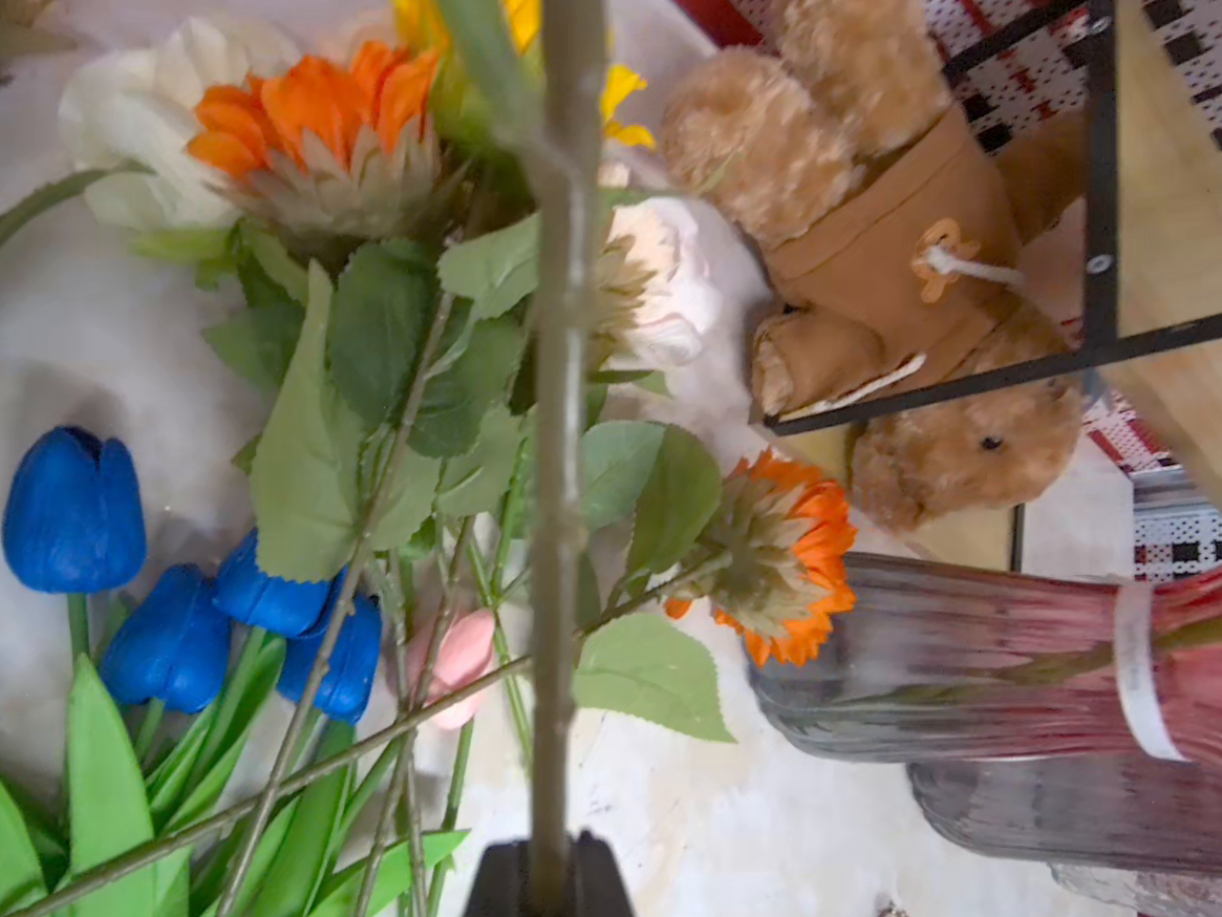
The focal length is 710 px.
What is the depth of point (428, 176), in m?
0.225
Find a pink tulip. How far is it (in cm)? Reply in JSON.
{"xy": [464, 662], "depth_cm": 25.8}
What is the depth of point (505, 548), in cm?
30.6
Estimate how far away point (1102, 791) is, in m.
0.372
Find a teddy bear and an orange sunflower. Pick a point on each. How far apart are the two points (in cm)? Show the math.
Teddy bear: at (820, 137), depth ≈ 33.3 cm
Orange sunflower: at (778, 527), depth ≈ 30.4 cm
Offset across the image ≈ 17.2 cm
Depth offset = 33.3 − 30.4 = 2.9 cm
Distance = √(offset across the image² + depth offset²) = √(17.2² + 2.9²) = 17.4 cm
